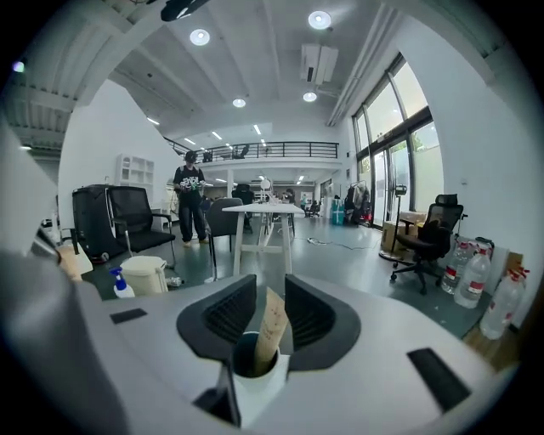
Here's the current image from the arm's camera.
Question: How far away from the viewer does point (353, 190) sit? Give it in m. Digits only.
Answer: 3.71

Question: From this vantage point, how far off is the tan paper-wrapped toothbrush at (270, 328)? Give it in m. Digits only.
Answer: 0.13

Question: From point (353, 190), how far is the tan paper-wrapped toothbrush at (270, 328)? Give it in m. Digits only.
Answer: 4.54

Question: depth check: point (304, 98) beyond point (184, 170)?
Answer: Yes

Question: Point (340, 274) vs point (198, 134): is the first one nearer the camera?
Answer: Yes

